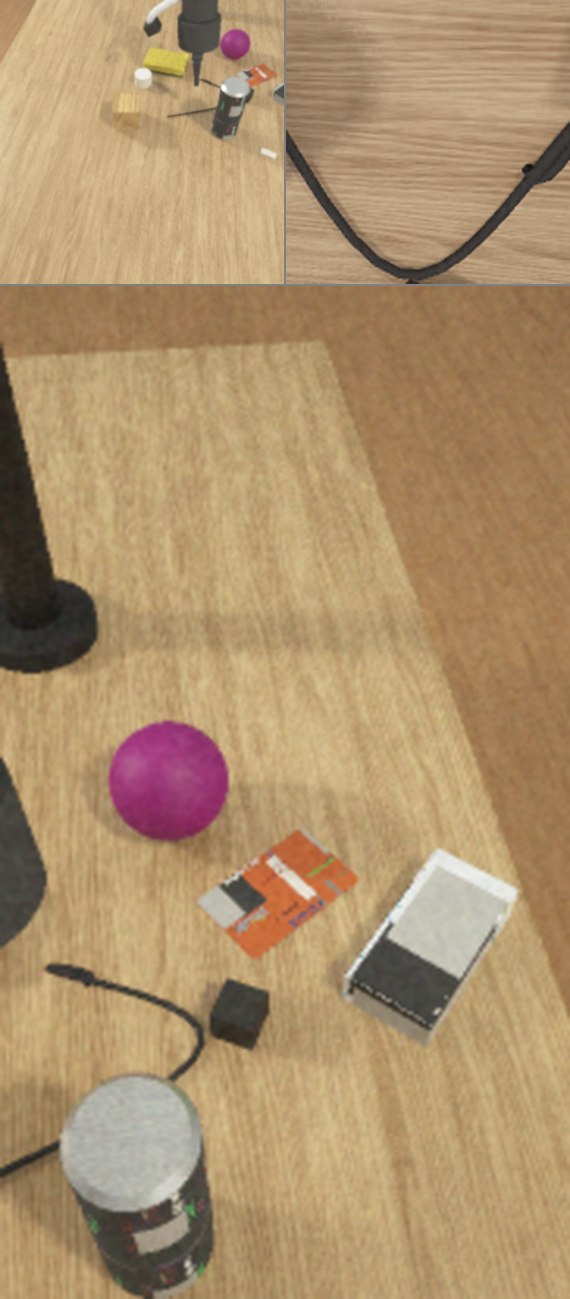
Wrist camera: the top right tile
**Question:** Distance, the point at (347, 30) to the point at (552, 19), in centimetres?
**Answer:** I'd say 6.2 centimetres.

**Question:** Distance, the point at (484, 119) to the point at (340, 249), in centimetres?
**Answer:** I'd say 8.9 centimetres.

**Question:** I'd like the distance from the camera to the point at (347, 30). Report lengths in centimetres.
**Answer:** About 17.1 centimetres.

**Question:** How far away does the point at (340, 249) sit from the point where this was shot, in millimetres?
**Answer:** Roughly 235 millimetres from the viewpoint.

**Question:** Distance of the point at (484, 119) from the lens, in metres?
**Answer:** I'd say 0.189 metres.

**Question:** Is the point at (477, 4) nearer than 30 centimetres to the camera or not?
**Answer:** Yes

